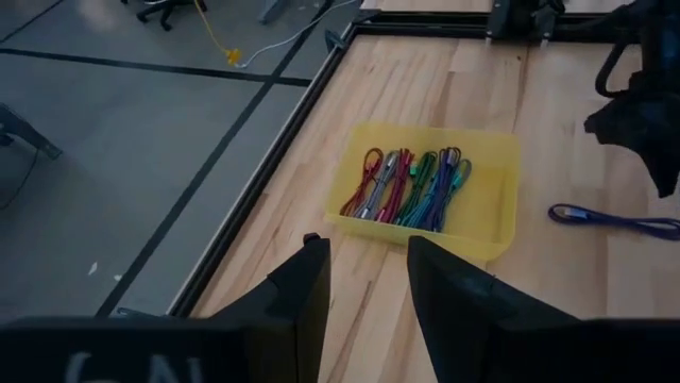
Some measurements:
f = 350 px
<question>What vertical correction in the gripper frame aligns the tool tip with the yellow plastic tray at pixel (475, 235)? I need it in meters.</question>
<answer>Down: 0.171 meters</answer>
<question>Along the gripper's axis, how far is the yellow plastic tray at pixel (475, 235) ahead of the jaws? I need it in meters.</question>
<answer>0.355 meters</answer>
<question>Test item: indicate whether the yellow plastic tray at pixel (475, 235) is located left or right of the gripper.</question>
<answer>Right</answer>
